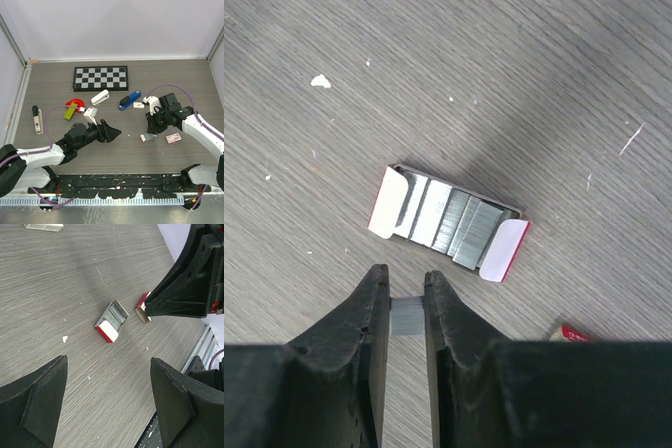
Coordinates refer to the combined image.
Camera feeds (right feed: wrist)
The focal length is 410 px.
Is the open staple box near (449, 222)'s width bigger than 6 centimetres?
nope
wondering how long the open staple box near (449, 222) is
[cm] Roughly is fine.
Estimated 7 centimetres.
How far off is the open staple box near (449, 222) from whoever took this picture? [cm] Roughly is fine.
20 centimetres or so.
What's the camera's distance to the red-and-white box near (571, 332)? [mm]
Roughly 217 millimetres from the viewpoint.
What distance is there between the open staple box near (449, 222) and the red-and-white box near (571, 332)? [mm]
90 millimetres
